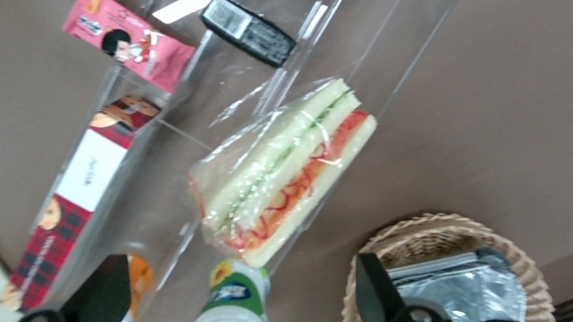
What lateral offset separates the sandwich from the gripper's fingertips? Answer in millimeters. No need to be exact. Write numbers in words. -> right nineteen millimetres
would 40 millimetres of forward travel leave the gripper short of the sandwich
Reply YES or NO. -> YES
